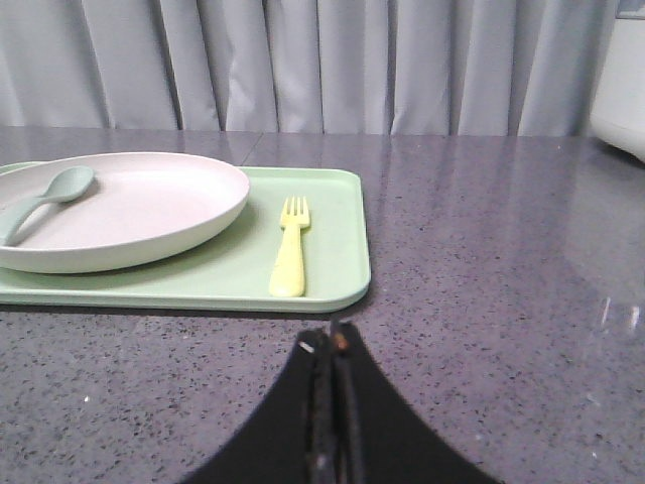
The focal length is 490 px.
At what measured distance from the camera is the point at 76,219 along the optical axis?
0.424 meters

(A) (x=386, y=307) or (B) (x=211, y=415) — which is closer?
(B) (x=211, y=415)

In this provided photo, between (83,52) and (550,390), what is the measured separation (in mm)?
734

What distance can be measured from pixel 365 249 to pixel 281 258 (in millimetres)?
60

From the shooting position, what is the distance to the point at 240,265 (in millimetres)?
352

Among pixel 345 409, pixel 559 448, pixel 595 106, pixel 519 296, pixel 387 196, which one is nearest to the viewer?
pixel 345 409

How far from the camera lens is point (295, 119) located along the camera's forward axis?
74.1 cm

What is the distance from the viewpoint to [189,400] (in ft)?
0.761

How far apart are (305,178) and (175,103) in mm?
332

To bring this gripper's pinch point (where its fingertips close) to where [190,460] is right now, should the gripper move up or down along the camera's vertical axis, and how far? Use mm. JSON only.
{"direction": "down", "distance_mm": 61}

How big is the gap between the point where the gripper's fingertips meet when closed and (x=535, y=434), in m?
0.145

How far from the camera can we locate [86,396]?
23.4cm

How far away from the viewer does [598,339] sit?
0.914 feet

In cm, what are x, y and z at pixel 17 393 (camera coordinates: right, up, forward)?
(-14.2, -7.7, 23.6)

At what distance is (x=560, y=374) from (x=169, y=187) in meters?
0.389

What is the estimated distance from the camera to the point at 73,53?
0.717 meters

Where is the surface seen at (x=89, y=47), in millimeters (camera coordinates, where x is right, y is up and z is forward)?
(-329, 261, 717)

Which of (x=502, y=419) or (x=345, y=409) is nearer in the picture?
(x=345, y=409)

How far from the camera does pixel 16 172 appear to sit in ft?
1.487

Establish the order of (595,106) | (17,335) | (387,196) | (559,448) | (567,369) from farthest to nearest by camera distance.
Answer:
1. (595,106)
2. (387,196)
3. (17,335)
4. (567,369)
5. (559,448)

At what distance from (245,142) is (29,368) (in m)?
0.480

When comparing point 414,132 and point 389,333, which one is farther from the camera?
point 414,132

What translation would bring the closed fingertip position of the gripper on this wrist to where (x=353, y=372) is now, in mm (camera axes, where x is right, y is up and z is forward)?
(3, 6, -26)

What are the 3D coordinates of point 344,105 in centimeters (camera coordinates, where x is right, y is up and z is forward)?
(3.6, 18.2, 72.6)

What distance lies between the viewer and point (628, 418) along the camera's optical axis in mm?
224

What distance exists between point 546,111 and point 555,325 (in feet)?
1.702

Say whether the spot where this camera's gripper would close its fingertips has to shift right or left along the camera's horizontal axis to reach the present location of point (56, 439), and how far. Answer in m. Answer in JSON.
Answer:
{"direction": "left", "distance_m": 0.114}
